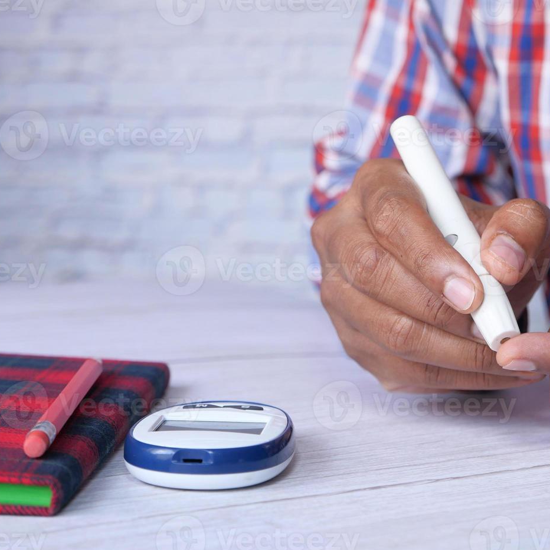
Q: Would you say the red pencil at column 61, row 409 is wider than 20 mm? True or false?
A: false
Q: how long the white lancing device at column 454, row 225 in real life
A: I'd say 107 mm.
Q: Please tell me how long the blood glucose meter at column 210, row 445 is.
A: About 64 mm.
